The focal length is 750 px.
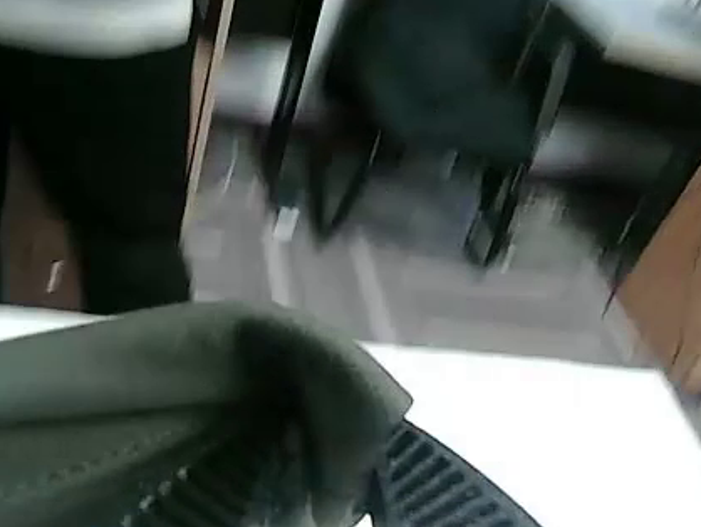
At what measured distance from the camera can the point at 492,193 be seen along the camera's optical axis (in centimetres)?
199.3

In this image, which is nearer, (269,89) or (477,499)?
(477,499)

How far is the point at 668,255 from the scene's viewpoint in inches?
68.87

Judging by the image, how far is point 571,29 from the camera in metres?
1.747

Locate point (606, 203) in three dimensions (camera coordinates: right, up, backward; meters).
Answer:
(0.788, 0.183, -2.319)

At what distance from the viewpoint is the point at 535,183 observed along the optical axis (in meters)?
2.304

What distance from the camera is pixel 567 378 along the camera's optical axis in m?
0.594

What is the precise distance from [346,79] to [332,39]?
0.360 feet

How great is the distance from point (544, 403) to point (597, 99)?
174.8 cm

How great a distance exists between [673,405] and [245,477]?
57.5cm

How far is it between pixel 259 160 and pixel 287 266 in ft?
1.436

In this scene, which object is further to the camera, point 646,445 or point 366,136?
point 366,136

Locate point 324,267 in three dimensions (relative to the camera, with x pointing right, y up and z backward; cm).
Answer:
(-5.9, -1.0, -171.9)

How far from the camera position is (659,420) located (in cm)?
58.4

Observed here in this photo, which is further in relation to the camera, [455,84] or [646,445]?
[455,84]

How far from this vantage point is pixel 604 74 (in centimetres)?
206.4

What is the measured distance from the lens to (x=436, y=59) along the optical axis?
176.6 cm

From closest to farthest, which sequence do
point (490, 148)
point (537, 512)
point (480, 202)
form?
point (537, 512), point (490, 148), point (480, 202)

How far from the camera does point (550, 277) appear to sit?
6.300 ft

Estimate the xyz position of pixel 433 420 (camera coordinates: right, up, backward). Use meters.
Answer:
(0.058, -0.110, -0.524)

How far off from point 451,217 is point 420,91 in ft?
1.327

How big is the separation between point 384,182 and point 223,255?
602mm

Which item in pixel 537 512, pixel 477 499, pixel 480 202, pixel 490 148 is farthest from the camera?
pixel 480 202
